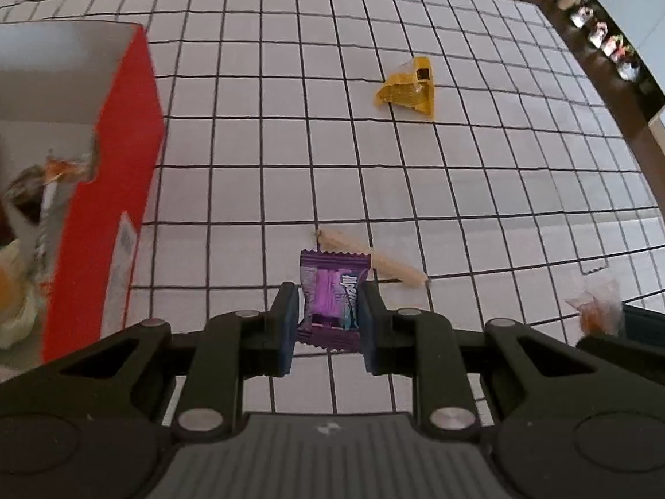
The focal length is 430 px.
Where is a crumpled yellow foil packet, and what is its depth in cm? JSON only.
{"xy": [409, 89], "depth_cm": 34.5}
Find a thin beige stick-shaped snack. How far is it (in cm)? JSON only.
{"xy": [389, 264], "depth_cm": 28.6}
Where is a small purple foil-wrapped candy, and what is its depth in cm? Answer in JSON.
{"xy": [331, 297], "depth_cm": 15.5}
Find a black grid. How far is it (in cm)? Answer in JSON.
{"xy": [475, 175], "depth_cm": 34.6}
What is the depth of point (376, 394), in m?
0.247
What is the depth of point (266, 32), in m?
0.388
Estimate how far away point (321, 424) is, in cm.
5.7
